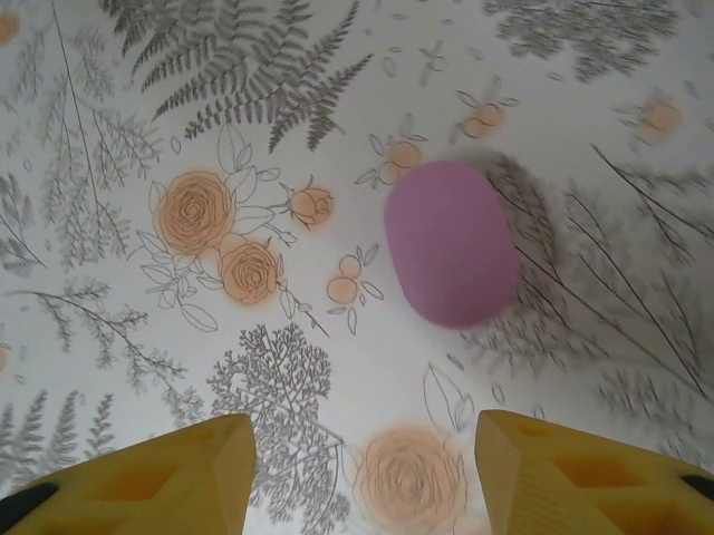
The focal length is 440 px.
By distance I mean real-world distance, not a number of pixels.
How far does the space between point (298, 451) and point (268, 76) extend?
0.545 feet

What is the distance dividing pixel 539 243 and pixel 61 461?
0.758ft

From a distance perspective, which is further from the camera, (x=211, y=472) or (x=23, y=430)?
(x=23, y=430)

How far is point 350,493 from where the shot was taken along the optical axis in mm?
167

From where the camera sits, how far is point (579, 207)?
0.531 ft

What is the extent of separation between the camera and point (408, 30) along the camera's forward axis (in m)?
0.188

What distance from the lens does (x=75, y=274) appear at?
0.212 metres

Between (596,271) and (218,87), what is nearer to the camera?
(596,271)

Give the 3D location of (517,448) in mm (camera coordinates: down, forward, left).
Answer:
(30, 72, -26)

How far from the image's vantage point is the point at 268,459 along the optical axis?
177 millimetres

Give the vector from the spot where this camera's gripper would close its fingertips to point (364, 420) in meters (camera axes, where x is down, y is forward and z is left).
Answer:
(0.024, 0.076, 0.000)

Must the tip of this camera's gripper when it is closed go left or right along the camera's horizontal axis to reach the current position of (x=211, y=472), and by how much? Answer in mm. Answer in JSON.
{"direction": "left", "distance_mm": 25}

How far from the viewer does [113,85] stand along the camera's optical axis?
0.730 ft

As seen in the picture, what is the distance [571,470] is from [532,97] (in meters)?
0.146

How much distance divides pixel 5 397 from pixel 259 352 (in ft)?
0.453

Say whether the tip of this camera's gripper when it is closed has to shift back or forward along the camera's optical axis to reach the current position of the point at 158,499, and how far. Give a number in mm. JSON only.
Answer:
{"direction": "back", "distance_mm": 34}

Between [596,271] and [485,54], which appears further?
[485,54]

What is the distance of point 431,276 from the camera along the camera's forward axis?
0.147 meters

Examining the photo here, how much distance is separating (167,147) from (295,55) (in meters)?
0.075

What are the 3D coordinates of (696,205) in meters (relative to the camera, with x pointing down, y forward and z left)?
(-0.022, 0.153, -0.119)

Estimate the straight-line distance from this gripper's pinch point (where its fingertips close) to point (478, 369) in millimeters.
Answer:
81

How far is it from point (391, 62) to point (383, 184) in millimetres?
55

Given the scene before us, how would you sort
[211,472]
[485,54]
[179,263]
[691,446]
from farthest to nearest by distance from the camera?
[179,263] → [485,54] → [691,446] → [211,472]

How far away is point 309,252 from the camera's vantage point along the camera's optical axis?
0.184m

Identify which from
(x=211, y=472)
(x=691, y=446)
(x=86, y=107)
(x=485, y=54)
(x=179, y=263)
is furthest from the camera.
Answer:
(x=86, y=107)

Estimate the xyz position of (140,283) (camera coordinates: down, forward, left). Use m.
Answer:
(0.008, 0.202, 0.103)

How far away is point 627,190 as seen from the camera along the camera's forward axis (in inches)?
6.25
